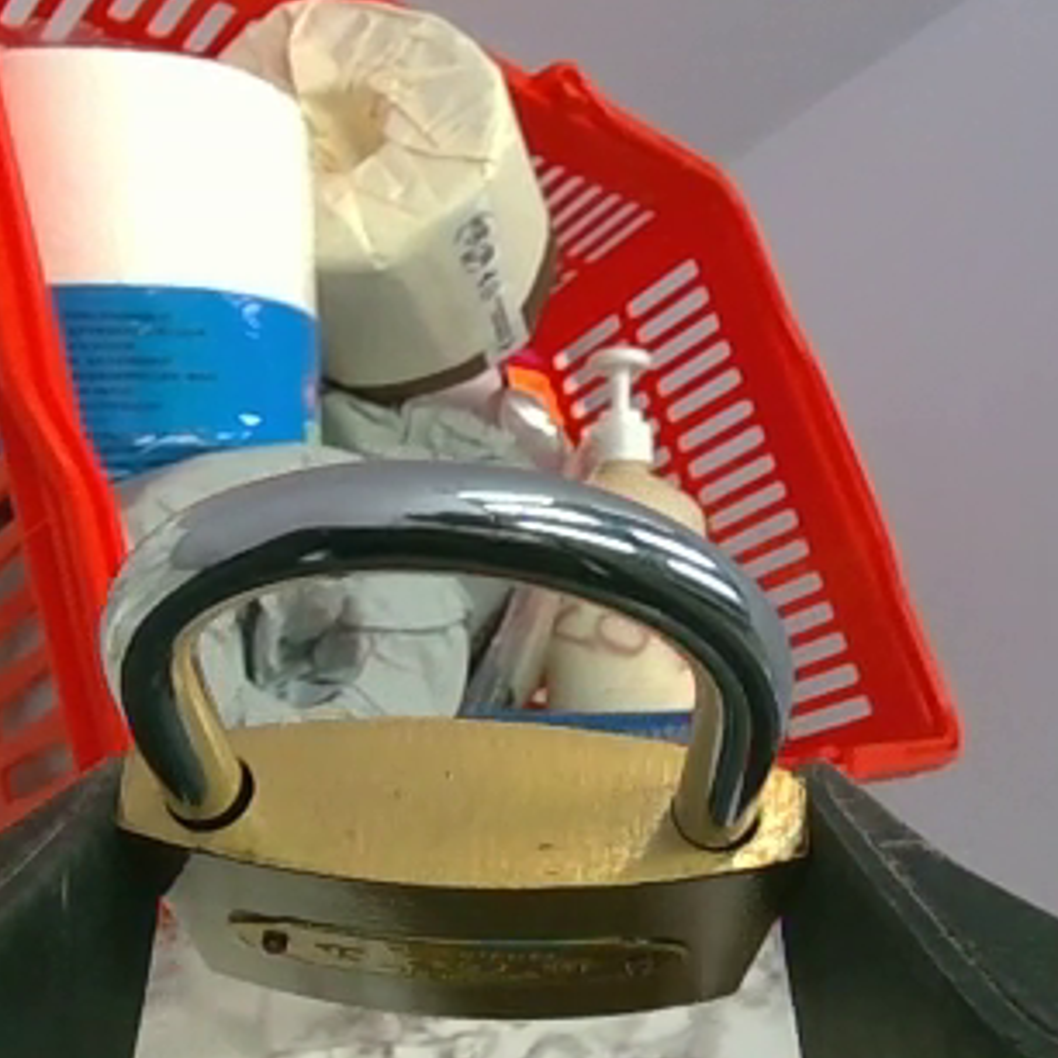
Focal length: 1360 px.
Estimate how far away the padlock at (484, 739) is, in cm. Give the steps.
True span ≈ 5.4 cm
Opposite edges: (133, 739), (779, 739)
Span in pixels = 779 - 133 = 646 px
Distance = focal length · true span / span in pixels = 1360 · 5.4 / 646 = 11.4 cm
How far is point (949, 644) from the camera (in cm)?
87.1
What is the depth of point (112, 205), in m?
0.344
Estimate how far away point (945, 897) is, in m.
0.103
